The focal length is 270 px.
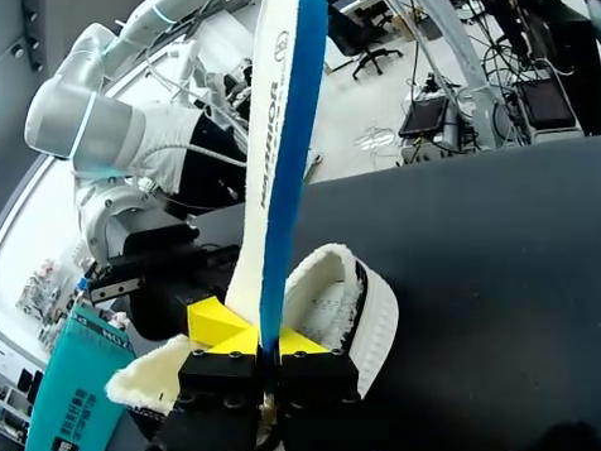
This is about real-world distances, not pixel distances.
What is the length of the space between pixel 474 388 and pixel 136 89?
5.096 metres

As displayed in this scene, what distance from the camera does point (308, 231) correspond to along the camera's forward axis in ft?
0.948

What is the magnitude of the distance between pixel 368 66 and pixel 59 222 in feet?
16.318

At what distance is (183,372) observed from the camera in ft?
0.222

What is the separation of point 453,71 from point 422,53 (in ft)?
2.145

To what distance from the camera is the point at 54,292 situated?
275.7cm

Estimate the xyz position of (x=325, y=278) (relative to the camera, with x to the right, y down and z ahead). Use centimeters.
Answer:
(1.7, 3.5, 17.5)

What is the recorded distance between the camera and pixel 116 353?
0.328 metres

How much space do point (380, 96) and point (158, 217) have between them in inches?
95.32

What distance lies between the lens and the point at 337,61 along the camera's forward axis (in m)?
3.372

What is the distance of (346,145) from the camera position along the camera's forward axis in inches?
78.88

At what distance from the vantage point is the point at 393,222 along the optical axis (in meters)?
0.218

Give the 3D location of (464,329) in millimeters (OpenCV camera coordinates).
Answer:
(99, 60, 128)

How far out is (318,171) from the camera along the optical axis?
79.54 inches

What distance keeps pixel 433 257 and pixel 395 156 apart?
1.526 meters

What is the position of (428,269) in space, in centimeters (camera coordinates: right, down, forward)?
(9.0, 3.0, 17.1)

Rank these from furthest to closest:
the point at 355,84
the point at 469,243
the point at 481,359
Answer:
the point at 355,84, the point at 469,243, the point at 481,359

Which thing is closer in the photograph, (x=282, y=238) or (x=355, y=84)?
(x=282, y=238)

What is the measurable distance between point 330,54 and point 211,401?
415.0cm

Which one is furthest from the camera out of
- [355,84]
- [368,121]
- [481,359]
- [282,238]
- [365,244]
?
[355,84]

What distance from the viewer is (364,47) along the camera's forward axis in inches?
96.30

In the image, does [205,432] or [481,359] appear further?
[481,359]

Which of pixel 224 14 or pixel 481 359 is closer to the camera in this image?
pixel 481 359
